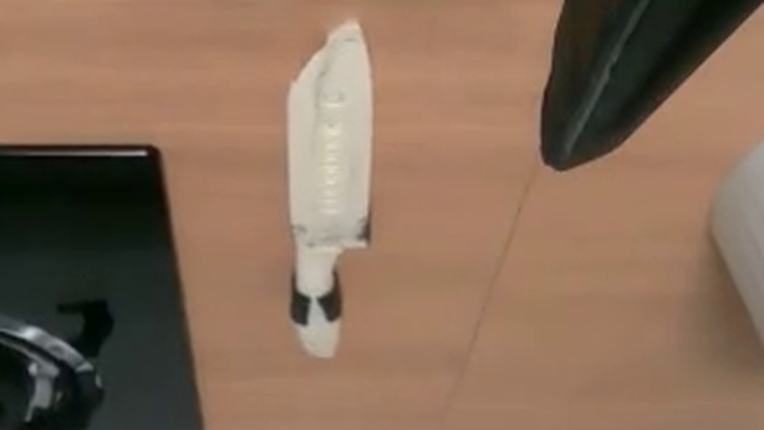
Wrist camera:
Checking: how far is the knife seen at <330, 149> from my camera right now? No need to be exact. Around 0.42 metres.
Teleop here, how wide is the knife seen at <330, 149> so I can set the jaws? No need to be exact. Just about 0.04 metres.
